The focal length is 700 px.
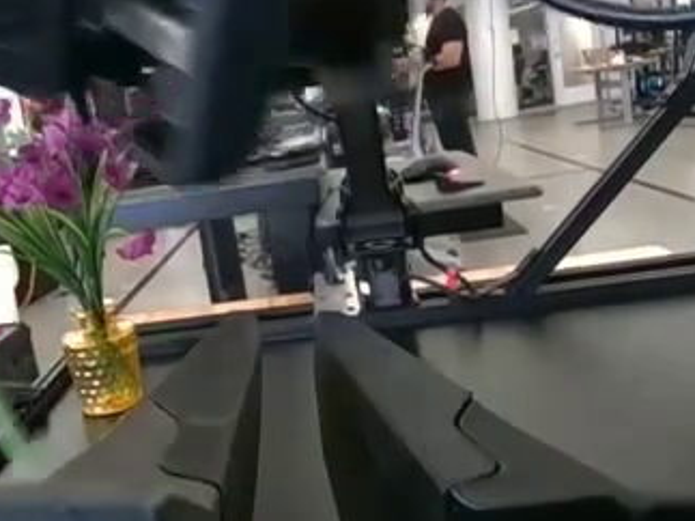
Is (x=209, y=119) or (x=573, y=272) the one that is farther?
(x=573, y=272)

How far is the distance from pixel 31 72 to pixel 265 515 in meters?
0.37

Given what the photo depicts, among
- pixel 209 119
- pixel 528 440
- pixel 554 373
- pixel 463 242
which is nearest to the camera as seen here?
pixel 528 440

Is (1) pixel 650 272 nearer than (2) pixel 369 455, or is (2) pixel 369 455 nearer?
(2) pixel 369 455

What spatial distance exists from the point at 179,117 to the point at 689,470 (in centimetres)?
44.7

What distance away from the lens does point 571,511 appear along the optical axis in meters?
0.05

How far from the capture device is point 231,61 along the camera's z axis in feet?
0.46

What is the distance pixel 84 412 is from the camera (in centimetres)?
65.2

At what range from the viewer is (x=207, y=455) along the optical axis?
62mm

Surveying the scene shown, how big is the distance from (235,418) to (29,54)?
144mm

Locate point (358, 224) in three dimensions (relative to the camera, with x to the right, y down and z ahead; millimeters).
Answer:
(7, -39, 756)

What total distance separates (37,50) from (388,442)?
147 millimetres

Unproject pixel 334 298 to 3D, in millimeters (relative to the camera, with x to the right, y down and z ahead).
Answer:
(-20, 44, 845)

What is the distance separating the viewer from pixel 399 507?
0.07 metres

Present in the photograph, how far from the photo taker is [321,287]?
89.9 cm

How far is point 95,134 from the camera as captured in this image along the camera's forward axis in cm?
54.6

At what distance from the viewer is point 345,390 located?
8.9 centimetres

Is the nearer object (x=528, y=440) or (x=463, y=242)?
(x=528, y=440)

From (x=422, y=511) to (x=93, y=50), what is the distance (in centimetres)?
15.2

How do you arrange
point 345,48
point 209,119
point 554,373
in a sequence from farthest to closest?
point 554,373 > point 345,48 > point 209,119

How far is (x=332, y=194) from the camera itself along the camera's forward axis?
1185mm

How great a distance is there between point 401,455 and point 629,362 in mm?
619

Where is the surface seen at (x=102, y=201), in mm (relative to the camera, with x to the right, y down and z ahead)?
(-207, -49, 561)
